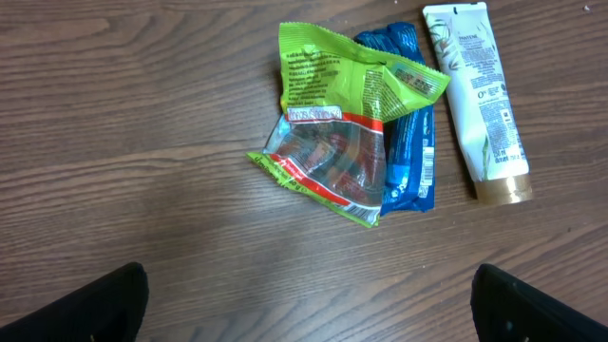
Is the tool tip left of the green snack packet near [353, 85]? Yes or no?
Yes
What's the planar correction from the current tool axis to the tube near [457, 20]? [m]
The in-plane displacement from the gripper axis to the tube near [457, 20] amounts to 0.155 meters to the right and 0.074 meters up.
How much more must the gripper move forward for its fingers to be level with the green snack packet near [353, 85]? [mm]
182 millimeters from the fingertips.
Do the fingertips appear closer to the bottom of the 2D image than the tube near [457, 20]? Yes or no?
Yes.
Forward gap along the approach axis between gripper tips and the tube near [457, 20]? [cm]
Still 27.9 centimeters.
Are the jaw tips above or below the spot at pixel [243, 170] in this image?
The jaw tips appear below the spot at pixel [243, 170] in the image.
